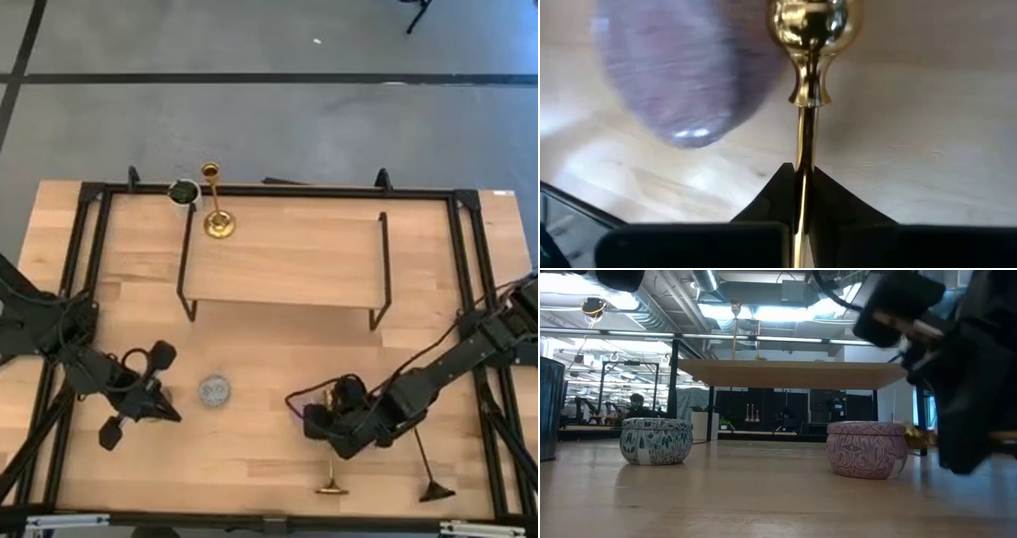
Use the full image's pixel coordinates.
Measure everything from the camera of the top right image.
- I'd like the distance from the camera to the thin stem at <803, 141>. Round it. Tell me briefly.
- About 0.08 m from the camera.
- dist the thin stem at <803, 141> to pixel <966, 89>? Round it. Tell me briefly.
- Approximately 0.05 m.
- What's the distance to pixel <883, 158> from the camera position? Round it. Answer in a sentence.
- Pixel <883, 158> sits about 0.10 m away.
